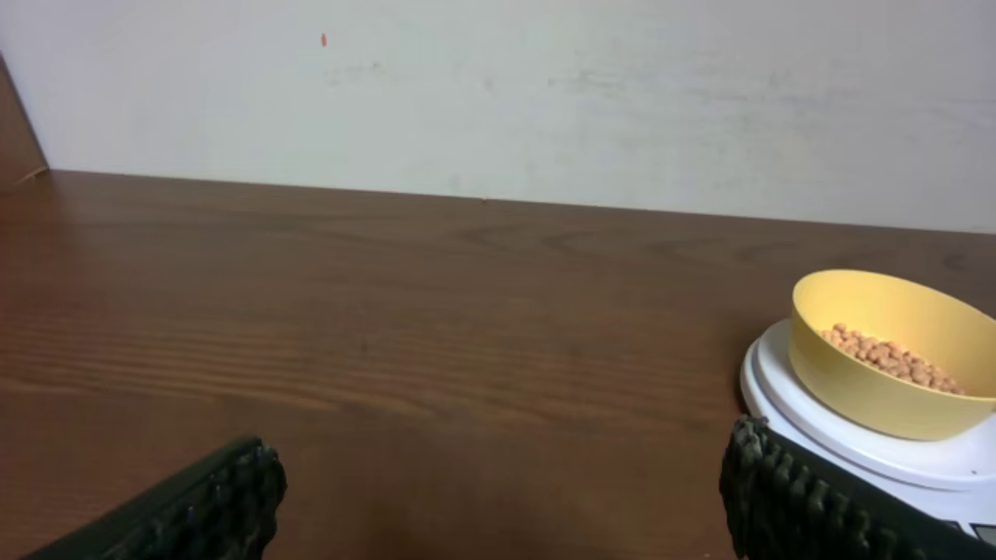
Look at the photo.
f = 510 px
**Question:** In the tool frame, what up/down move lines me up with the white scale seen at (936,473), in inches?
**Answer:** down: 5.2 in

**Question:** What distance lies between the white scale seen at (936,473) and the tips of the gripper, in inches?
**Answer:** around 11.3 in

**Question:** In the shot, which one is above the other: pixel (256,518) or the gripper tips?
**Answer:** the gripper tips

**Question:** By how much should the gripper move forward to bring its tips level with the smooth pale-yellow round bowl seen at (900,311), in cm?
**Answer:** around 21.8 cm

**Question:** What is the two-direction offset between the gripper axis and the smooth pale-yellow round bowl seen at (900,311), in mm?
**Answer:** right: 263 mm, down: 92 mm

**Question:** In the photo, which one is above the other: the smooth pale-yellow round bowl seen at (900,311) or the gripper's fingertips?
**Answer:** the smooth pale-yellow round bowl seen at (900,311)

